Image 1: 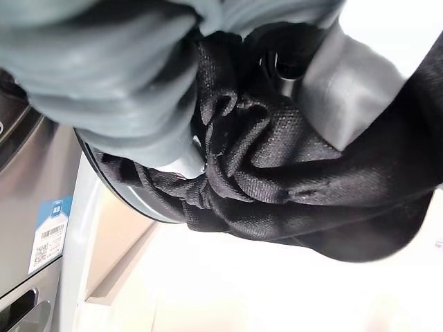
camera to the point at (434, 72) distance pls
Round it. 6 cm
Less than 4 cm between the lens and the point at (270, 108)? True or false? false
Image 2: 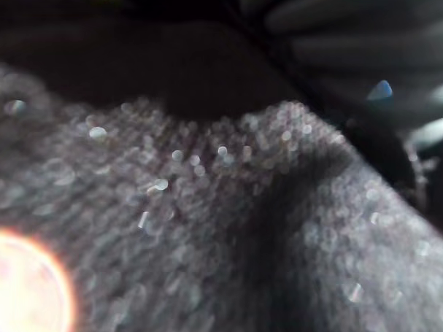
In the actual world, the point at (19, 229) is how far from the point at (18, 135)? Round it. 3 cm
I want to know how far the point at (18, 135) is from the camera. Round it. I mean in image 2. 8 cm
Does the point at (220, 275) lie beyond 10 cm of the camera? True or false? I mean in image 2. false
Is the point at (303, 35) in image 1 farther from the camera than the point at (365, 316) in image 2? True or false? true
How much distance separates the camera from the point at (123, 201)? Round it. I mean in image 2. 8 cm
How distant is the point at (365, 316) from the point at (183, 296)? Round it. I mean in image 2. 4 cm
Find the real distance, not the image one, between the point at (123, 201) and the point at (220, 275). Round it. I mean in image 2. 4 cm
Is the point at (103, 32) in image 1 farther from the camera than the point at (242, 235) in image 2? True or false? false
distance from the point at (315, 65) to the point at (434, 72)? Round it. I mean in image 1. 3 cm
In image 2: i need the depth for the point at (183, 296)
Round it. 6 cm
